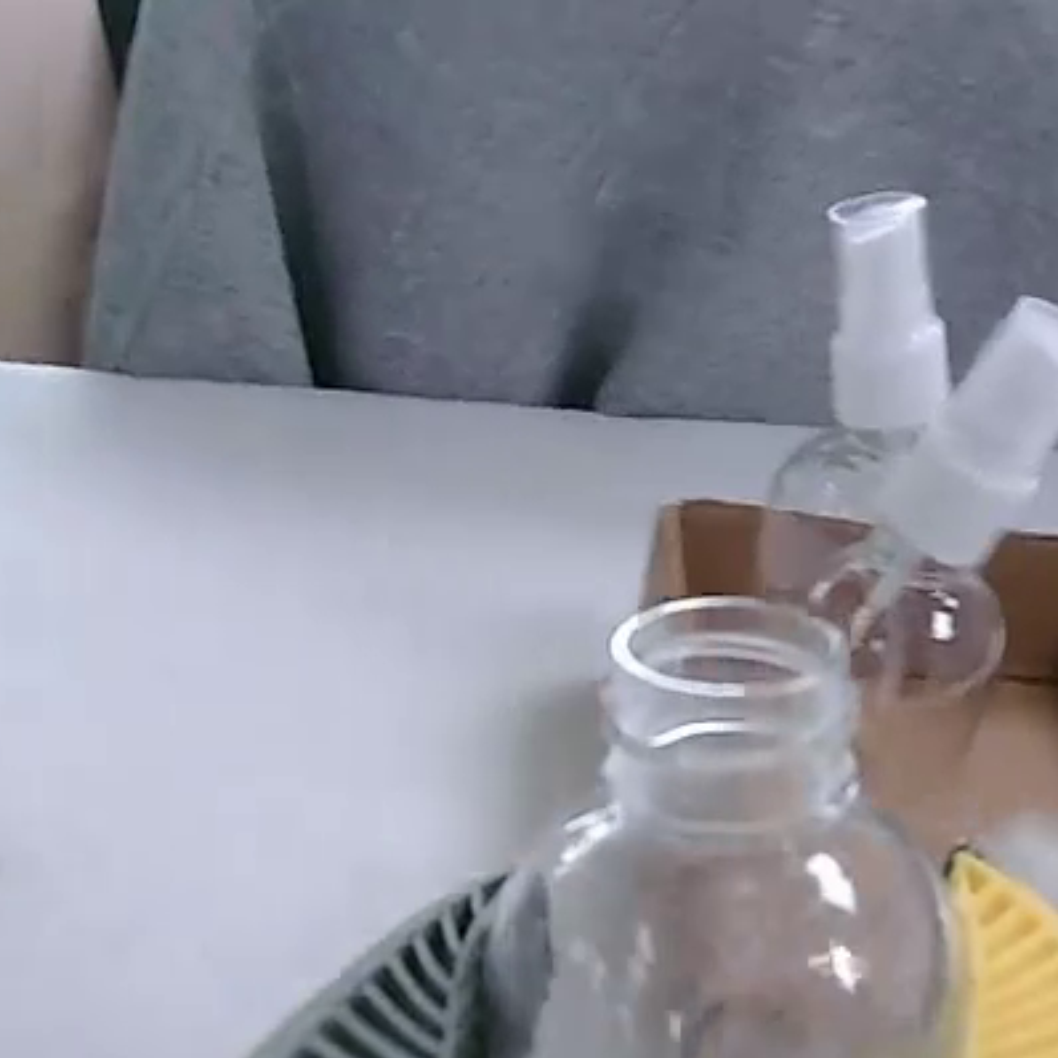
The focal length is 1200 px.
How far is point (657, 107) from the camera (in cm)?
36.0
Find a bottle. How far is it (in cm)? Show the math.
Position in the image: (724, 958)
Opposite edges: (487, 937), (952, 937)
Size in the image = 952 - 487 = 465 px
Real size ≈ 5.0 cm
Distance from the camera = focal length · real size / size in the image = 1200 · 5.0 / 465 = 12.9 cm
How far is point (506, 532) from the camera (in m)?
0.37
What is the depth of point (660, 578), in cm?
29.0
